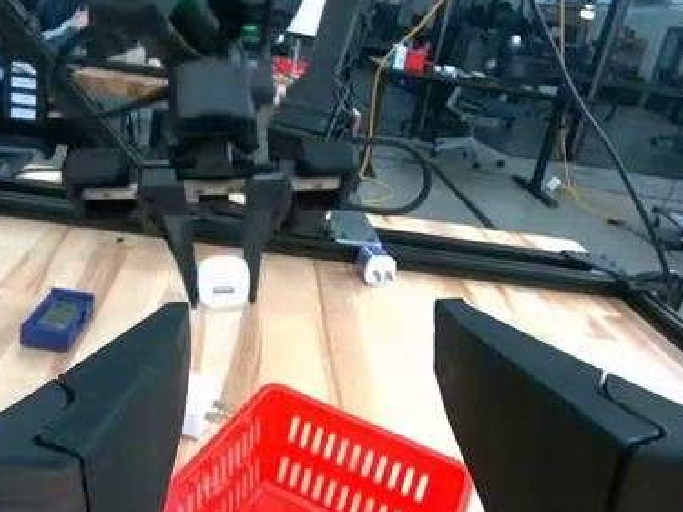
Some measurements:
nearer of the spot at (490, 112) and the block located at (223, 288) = block located at (223, 288)
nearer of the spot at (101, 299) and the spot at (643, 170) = spot at (101, 299)
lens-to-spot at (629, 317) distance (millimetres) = 652
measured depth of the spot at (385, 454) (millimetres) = 303
